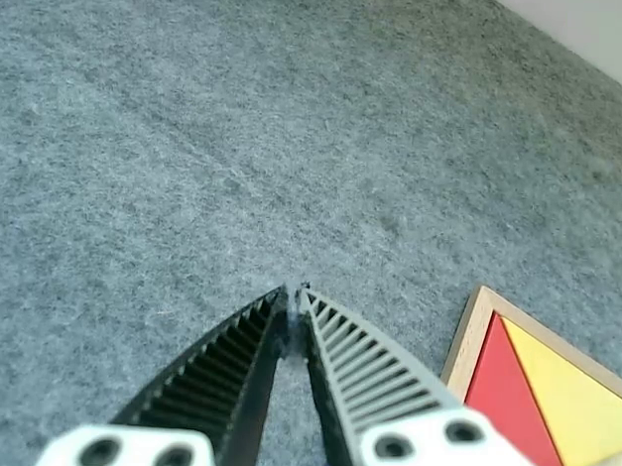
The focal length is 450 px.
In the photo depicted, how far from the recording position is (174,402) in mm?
84

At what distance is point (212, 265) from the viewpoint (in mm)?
186

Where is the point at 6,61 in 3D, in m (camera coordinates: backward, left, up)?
(-0.201, 0.137, 0.077)

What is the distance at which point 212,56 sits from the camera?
0.794 ft

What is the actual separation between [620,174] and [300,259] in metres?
0.257

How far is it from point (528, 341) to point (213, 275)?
0.478 feet

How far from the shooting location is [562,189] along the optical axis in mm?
286

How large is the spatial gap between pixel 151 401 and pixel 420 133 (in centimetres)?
22.6

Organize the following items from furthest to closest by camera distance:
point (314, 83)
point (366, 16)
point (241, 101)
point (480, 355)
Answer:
1. point (366, 16)
2. point (314, 83)
3. point (241, 101)
4. point (480, 355)

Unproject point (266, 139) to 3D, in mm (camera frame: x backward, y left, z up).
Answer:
(-226, 23, 47)

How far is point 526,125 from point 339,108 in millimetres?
141

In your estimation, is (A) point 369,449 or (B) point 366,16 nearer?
(A) point 369,449

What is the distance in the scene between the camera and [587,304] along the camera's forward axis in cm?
24.5

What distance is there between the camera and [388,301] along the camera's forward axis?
205 mm

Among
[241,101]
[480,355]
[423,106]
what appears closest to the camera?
[480,355]

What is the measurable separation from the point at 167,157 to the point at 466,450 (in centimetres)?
17.5

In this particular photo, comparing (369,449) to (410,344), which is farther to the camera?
(410,344)

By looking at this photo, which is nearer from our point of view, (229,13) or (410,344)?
(410,344)

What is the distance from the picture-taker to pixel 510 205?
26.3cm

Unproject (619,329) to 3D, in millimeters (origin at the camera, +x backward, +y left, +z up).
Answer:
(-244, -168, -53)

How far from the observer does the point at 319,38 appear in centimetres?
27.9

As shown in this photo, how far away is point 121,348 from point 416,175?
17.0 centimetres

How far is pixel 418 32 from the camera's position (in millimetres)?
318
